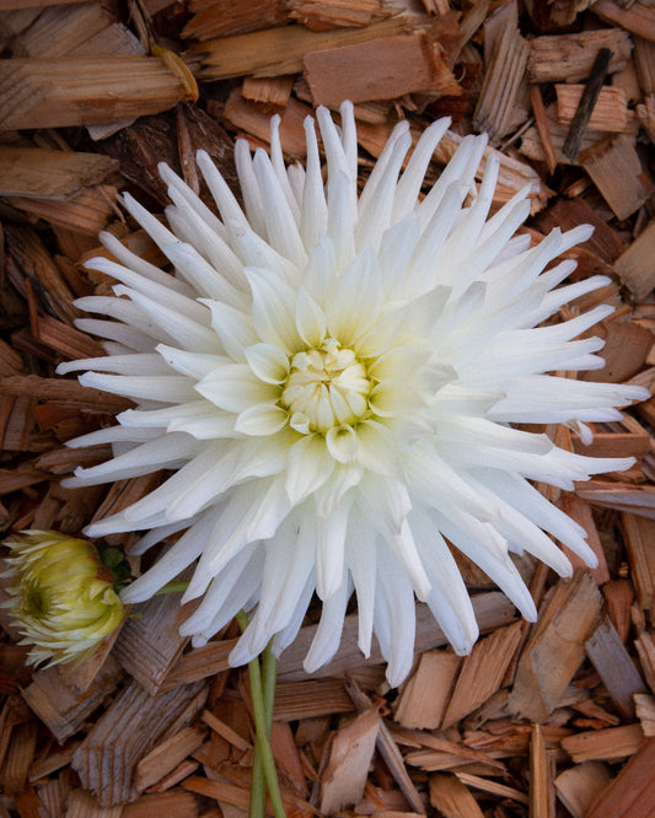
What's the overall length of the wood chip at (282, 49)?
0.065 m

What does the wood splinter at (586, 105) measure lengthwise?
0.038 m

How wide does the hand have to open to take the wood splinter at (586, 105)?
0.005 m

